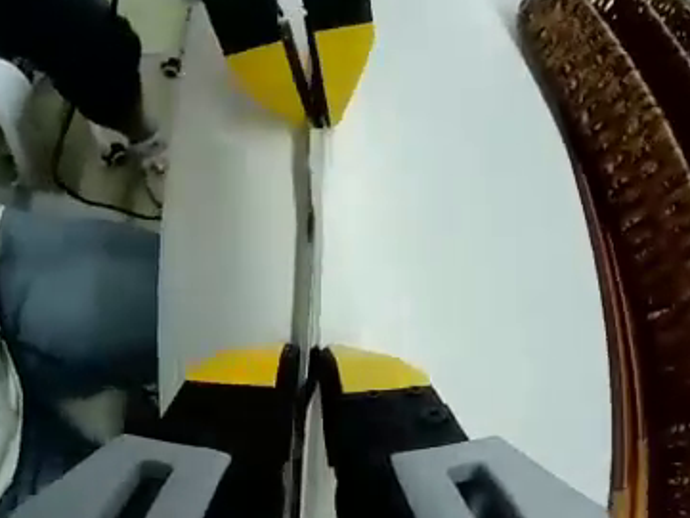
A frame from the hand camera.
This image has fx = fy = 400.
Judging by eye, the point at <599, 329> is 15 centimeters from the camera.
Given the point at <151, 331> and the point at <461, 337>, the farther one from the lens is the point at <151, 331>.
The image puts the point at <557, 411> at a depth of 13 centimeters.
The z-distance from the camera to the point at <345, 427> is 8 centimeters.
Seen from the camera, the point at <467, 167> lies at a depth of 16 centimeters.
